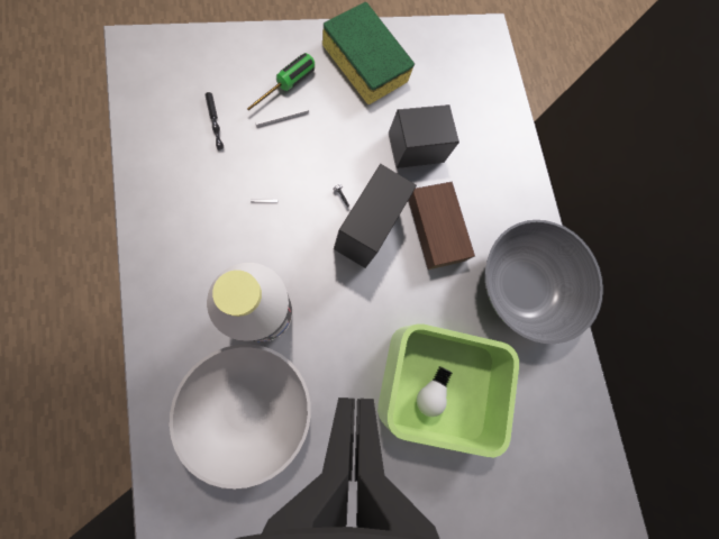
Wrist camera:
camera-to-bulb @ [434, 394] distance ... 384 millimeters.
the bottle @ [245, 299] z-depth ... 248 millimeters.
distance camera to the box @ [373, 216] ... 366 millimeters.
